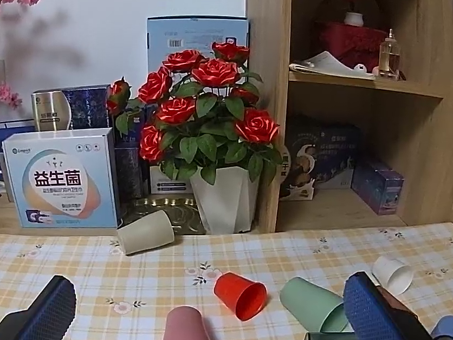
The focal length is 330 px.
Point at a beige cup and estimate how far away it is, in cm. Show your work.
Pixel: (150, 232)
Edge pixels: (120, 245), (170, 224)
Size in the image = sqrt((170 - 120)^2 + (245 - 224)^2) = 54 px
True size ≈ 11.1 cm
Depth = focal length * true size / size in the image = 330 * 11.1 / 54 = 67.8 cm
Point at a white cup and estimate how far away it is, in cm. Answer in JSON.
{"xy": [394, 276], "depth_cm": 54.6}
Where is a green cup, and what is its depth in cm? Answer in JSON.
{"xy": [313, 306], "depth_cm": 45.0}
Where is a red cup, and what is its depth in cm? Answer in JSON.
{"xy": [244, 295], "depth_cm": 52.3}
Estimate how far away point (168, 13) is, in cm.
87.5
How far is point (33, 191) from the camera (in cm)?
75.1
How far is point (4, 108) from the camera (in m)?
0.948
